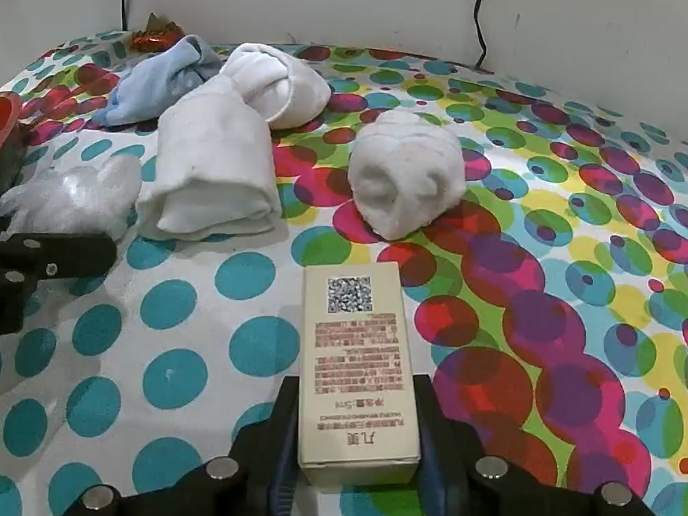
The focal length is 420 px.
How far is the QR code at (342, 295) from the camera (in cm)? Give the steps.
Real span ≈ 1.2 cm
Edge pixels: (327, 295), (371, 295)
Apparent span = 371 - 327 = 44 px
Distance from the camera = focal length × real span / apparent span = 420 × 1.2 / 44 = 11.5 cm
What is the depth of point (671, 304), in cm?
14.7
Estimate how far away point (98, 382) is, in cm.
13.1
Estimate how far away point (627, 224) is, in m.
0.18
